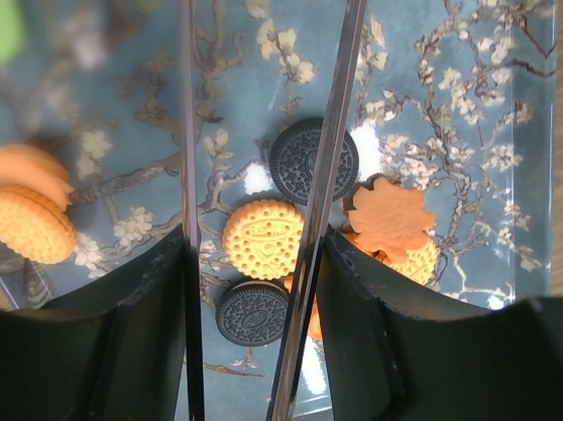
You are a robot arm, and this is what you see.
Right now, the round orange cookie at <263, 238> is 6.6 centimeters from the gripper tips.
